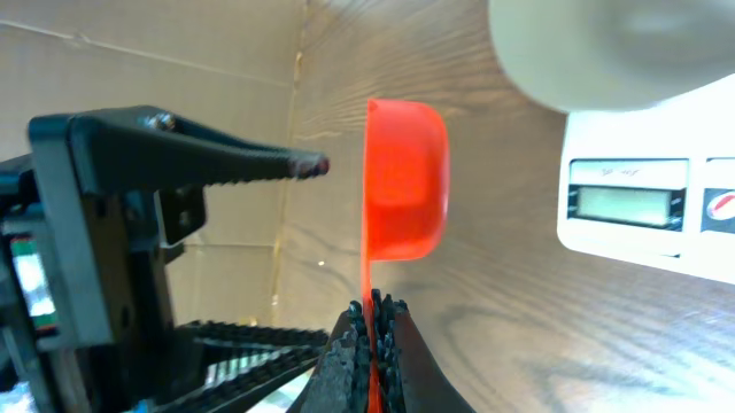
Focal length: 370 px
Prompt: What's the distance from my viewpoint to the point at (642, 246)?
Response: approx. 8.6 in

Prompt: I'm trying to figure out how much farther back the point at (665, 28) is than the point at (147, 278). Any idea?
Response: approx. 1.8 in

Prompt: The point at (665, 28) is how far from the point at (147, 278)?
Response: approx. 11.4 in

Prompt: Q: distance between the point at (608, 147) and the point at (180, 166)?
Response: approx. 9.6 in

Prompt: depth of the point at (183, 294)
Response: approx. 32.6 in

